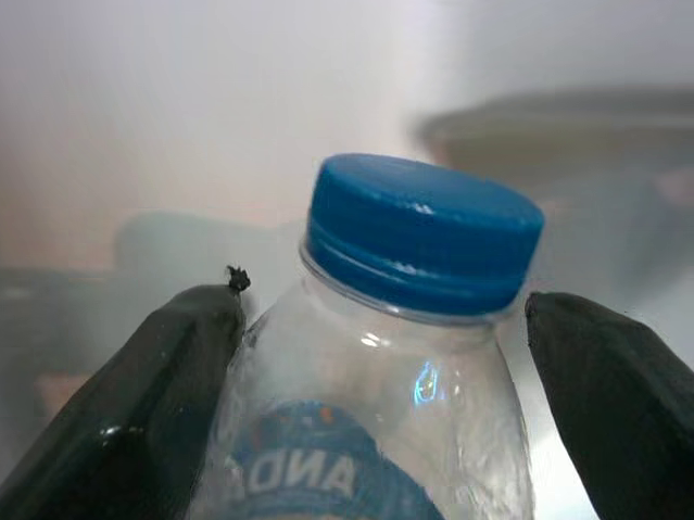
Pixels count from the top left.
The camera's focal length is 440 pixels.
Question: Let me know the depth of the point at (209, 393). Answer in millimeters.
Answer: 77 mm.

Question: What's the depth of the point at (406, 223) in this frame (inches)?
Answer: 2.4 in.

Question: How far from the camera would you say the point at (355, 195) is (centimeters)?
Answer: 6.2 cm.

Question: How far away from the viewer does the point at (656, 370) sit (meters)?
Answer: 0.063 m.

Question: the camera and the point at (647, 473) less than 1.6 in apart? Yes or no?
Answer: No.

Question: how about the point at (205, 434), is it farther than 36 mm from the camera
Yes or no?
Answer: Yes.

